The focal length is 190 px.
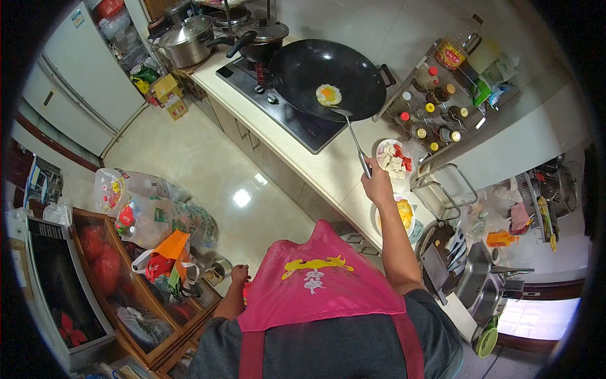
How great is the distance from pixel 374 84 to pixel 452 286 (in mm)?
994

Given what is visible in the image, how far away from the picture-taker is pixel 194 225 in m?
1.104

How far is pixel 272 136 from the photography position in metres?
0.763

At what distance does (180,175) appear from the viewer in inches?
57.37

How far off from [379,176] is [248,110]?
0.631 m

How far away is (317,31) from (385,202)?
3.223 feet

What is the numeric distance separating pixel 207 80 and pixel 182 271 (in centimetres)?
98.6

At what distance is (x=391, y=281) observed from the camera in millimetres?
401

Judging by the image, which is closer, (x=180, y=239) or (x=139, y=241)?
(x=139, y=241)

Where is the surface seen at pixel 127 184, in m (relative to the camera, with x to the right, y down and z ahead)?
(-0.947, -0.048, 0.721)

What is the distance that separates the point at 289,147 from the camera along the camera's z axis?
0.750 metres

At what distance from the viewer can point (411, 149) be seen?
2.425ft

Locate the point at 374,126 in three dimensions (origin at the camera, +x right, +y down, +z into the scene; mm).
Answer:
(338, -315, 840)

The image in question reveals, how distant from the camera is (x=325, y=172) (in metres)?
0.738

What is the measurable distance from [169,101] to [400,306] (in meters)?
2.038

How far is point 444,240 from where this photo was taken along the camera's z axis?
693 mm

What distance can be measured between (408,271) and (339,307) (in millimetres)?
254

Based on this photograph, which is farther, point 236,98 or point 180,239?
point 180,239

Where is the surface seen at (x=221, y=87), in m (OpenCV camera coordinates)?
(-0.408, -0.527, 0.804)

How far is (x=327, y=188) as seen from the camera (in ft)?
2.392
